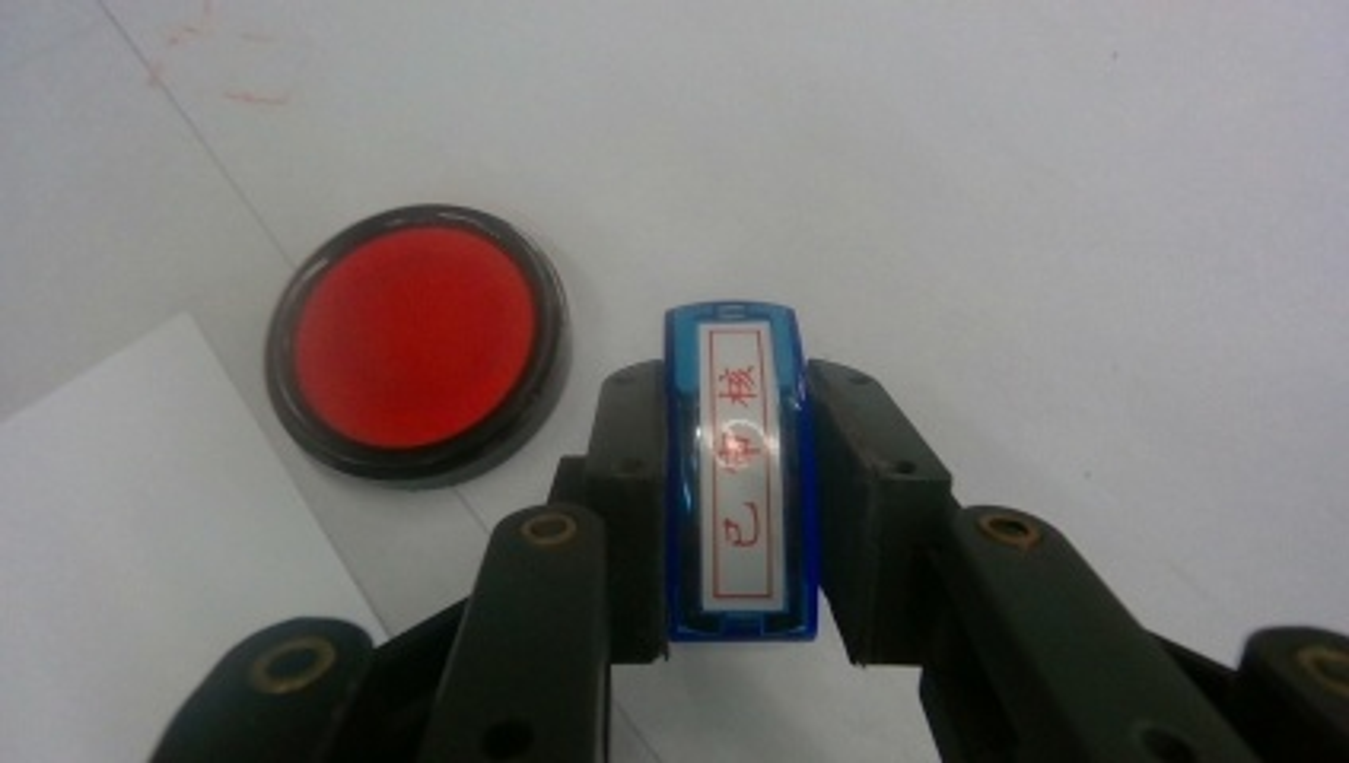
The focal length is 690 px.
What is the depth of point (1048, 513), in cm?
15.3
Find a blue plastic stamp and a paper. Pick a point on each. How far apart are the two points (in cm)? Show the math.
Blue plastic stamp: pixel (742, 459), depth ≈ 8.6 cm
Paper: pixel (167, 551), depth ≈ 15.2 cm
Offset across the image ≈ 12.4 cm
Depth offset = 15.2 − 8.6 = 6.6 cm
Total distance = √(offset across the image² + depth offset²) = √(12.4² + 6.6²) = 14.0 cm
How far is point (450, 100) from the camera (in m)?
0.198
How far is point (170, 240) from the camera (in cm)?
18.1
